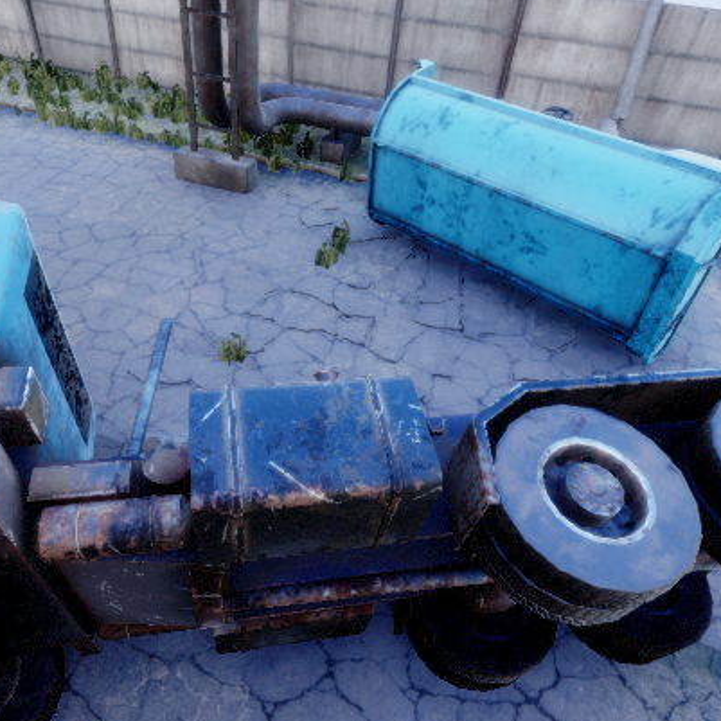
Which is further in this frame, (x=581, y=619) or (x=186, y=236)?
(x=186, y=236)

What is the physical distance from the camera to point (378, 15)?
48.6ft

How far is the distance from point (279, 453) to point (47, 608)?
2.33 m

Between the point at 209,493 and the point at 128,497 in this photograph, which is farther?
the point at 128,497

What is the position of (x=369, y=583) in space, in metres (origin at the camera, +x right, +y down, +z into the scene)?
(0.05, 1.67, 4.28)

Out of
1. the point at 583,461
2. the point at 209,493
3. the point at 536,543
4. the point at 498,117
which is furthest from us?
the point at 498,117

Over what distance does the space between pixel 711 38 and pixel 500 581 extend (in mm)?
14578

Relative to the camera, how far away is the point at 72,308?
8.79 m

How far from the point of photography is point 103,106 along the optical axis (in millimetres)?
15940

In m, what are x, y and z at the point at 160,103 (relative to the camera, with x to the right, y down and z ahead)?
(-5.59, -7.12, 15.80)

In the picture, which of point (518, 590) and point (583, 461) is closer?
point (518, 590)

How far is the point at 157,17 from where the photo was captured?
16.5 metres

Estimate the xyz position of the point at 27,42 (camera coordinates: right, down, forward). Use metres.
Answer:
(-10.71, -10.18, 17.98)

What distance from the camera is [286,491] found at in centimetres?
302

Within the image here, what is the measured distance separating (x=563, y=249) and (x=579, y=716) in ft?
20.0

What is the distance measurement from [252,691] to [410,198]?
26.5ft

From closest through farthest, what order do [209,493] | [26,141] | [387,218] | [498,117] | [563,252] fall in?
1. [209,493]
2. [563,252]
3. [498,117]
4. [387,218]
5. [26,141]

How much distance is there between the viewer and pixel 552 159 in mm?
8707

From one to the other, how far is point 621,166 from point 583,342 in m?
2.71

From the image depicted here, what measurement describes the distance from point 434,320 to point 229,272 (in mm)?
3635

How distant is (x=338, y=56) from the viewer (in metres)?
15.7

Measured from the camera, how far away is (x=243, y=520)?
3.08 metres

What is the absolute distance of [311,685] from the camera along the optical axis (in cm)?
504
